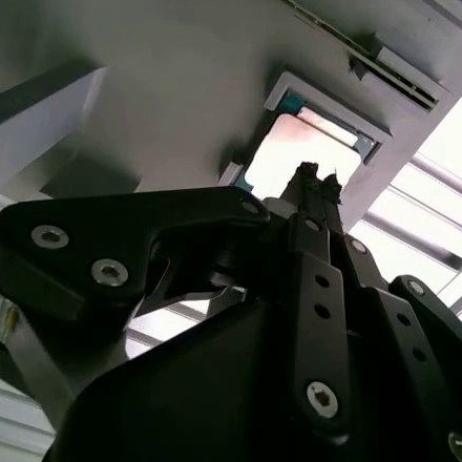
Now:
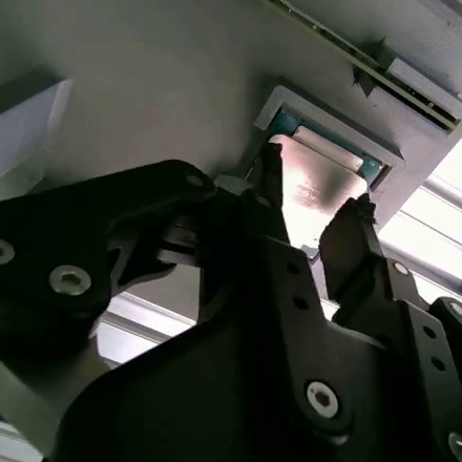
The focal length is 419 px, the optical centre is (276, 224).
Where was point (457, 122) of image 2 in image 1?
[436, 102]
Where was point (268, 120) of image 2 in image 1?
[276, 102]
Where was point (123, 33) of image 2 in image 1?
[151, 26]
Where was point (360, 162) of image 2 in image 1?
[355, 139]
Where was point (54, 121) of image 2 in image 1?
[89, 103]
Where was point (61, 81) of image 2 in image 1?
[97, 69]
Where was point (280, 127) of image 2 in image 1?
[286, 107]
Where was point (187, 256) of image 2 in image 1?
moved
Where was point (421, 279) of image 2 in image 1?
[412, 251]
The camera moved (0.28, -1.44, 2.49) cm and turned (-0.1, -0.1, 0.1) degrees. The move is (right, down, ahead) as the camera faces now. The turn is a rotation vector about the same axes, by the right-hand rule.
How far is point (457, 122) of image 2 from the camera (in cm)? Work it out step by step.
In image 1: (436, 102)
Lens distortion: small
Without the rotation = (436, 102) rotated by (0.1, 0.1, -0.1) degrees = (437, 101)
Shift in y = 101 - 122 = -21 px
Pixels from centre = 101 - 224 = -123 px
Depth = (focal length * move down - pixels from centre * move ahead) / shift = (419 * (-1.44) - (-123) * 2.49) / (-21) = (-603.36 - (-306.27)) / (-21) = -297.09 / (-21) = 14.1 cm
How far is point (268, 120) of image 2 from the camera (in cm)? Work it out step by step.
In image 1: (276, 102)
Lens distortion: small
Without the rotation = (276, 102) rotated by (0.1, 0.1, -0.1) degrees = (277, 101)
Shift in y = 101 - 120 = -19 px
Pixels from centre = 101 - 224 = -123 px
Depth = (focal length * move down - pixels from centre * move ahead) / shift = (419 * (-1.44) - (-123) * 2.49) / (-19) = (-603.36 - (-306.27)) / (-19) = -297.09 / (-19) = 15.6 cm
